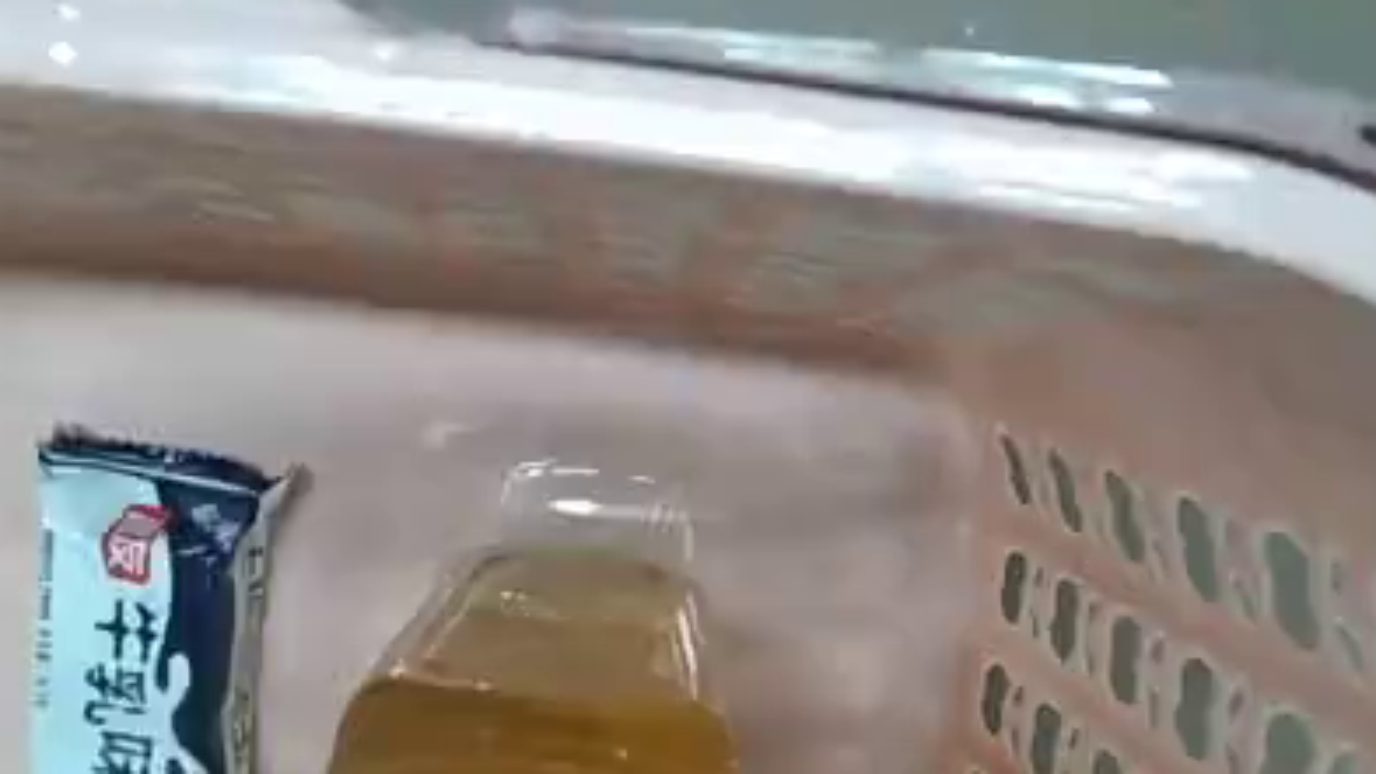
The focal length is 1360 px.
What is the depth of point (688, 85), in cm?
10.3
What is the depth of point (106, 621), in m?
0.259
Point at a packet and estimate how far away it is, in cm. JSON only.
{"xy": [148, 530], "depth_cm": 25.7}
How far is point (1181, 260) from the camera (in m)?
0.109
